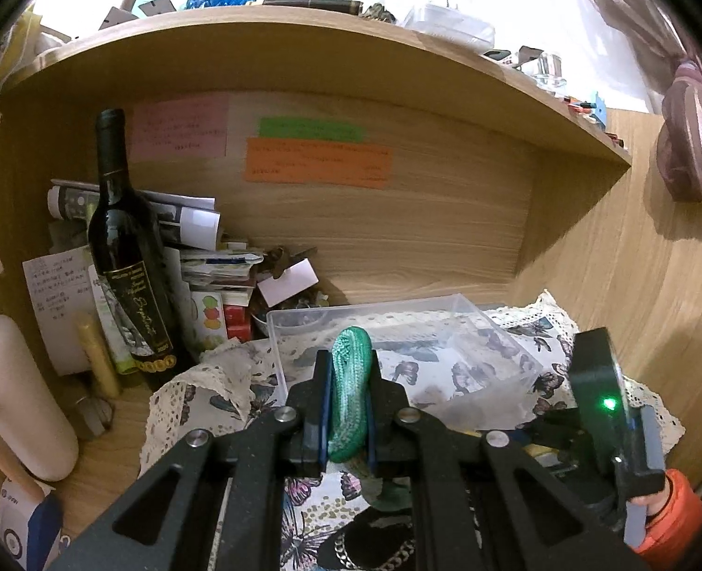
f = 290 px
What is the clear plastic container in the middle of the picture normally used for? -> Storing things
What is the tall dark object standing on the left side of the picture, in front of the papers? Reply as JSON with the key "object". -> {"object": "wine bottle"}
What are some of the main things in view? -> Bottle, clear plastic box, green mesh-like item, paper notes, patterned cloth, wooden shelf
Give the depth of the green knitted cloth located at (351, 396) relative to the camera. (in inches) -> It's about 3.5 in away.
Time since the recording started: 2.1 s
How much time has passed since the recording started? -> 2.1 seconds
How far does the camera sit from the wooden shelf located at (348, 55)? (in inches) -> It's roughly 7.0 in from the lens.
